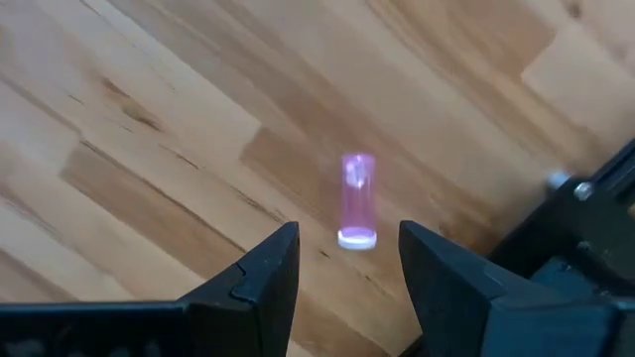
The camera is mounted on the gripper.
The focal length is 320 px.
Side to side, the width of the pink medicine bottle seen at (357, 199) is about 2.4 cm.
The longest side of the pink medicine bottle seen at (357, 199) is approximately 7.2 cm.
In this image, the depth of the pink medicine bottle seen at (357, 199) is roughly 23.9 cm.
